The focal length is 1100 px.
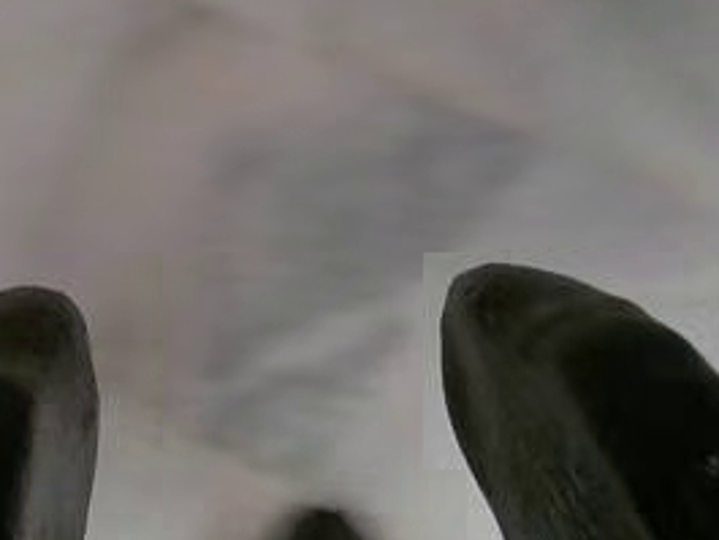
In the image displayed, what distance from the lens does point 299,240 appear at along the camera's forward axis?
67.0 centimetres

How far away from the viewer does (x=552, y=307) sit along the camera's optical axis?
0.090m

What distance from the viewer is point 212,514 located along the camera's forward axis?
0.645 metres

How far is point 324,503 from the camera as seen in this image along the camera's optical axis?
2.112 ft

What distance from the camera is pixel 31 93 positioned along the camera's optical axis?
72.3 centimetres

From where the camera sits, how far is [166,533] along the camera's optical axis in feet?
2.114

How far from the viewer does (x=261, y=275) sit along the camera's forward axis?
66.6 centimetres

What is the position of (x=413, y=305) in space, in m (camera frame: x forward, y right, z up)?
(0.656, 0.029, -0.020)

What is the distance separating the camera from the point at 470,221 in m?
0.666

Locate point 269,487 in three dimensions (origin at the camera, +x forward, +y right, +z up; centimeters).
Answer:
(64.6, -5.3, -12.6)

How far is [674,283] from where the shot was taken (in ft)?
2.174
